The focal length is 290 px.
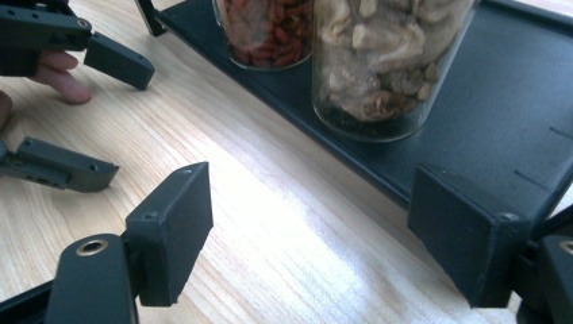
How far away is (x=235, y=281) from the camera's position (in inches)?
5.09

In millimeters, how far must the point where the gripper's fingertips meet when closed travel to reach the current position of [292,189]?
43

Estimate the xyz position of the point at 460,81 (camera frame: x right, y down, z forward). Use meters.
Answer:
(0.107, -0.049, 0.177)

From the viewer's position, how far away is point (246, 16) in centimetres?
16.6

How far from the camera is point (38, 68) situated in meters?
0.188

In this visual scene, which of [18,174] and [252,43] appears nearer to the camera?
[18,174]

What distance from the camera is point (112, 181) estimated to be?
0.165 meters

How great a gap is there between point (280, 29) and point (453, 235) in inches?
5.65

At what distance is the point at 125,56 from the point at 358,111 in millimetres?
153

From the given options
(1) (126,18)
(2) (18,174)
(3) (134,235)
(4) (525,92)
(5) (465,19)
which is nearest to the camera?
(3) (134,235)

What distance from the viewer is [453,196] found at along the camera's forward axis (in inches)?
3.03

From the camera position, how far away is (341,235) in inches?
5.48

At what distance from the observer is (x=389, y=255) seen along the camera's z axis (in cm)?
13.2

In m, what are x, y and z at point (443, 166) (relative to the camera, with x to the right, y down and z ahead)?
(0.077, 0.002, 0.141)

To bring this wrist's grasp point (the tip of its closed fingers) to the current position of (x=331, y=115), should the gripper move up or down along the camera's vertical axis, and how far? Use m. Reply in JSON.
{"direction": "up", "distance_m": 0.033}

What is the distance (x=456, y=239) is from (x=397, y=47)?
0.243 feet

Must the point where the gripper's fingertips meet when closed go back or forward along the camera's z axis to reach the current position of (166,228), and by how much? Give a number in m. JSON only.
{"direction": "back", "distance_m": 0.045}

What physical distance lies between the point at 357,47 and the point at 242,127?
3.52 inches

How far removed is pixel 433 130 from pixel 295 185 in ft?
0.259

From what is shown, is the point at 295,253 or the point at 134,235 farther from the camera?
the point at 295,253

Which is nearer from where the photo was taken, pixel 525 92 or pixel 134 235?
pixel 134 235

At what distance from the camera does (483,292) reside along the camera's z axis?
6.9 cm

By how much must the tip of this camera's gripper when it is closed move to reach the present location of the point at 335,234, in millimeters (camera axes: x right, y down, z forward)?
(15, 26, 27)

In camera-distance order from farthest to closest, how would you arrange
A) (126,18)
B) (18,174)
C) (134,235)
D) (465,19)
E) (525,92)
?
(126,18) > (525,92) > (18,174) > (465,19) > (134,235)

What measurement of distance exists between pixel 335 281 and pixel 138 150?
0.445ft

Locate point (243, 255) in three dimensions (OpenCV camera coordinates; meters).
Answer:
(-0.019, 0.043, 0.136)

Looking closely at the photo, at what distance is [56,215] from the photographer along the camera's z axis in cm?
15.4
